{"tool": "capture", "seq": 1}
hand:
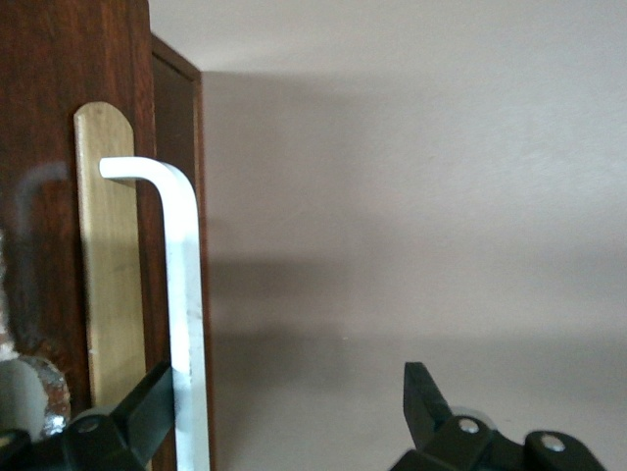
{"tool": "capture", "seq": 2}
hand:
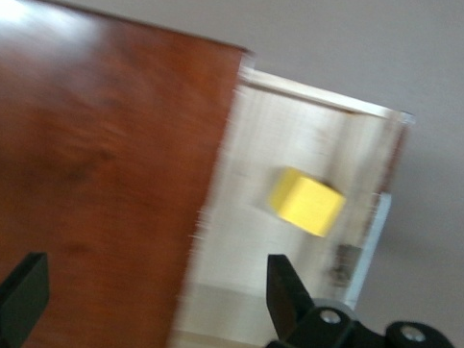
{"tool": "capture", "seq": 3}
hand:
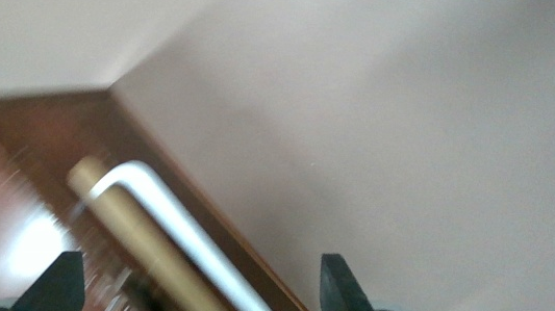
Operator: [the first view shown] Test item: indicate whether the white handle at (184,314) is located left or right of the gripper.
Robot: left
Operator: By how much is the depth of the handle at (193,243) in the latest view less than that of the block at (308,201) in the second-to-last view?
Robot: 13.0 cm
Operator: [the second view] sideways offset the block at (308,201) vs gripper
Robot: 14.8 cm to the right
